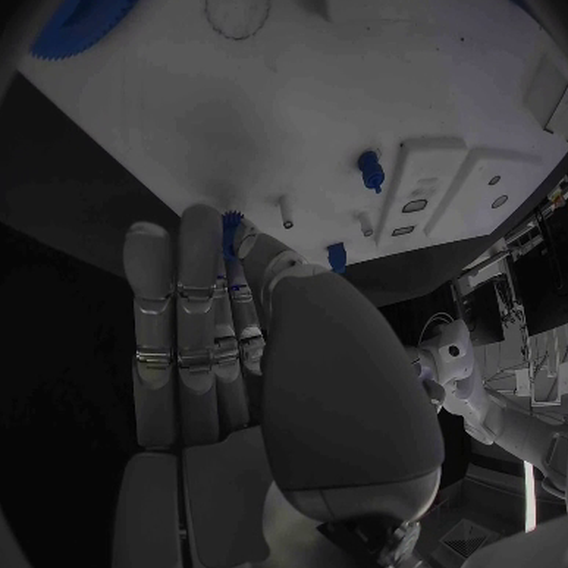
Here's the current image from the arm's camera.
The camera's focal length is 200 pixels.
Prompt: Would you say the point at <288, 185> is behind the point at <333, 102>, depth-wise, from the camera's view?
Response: Yep

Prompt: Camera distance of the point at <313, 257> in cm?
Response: 23.6 cm

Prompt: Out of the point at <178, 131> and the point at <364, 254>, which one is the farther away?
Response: The point at <364, 254>

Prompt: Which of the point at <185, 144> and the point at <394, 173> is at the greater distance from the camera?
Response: The point at <394, 173>

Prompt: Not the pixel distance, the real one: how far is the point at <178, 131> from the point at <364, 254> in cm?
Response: 23.0 cm

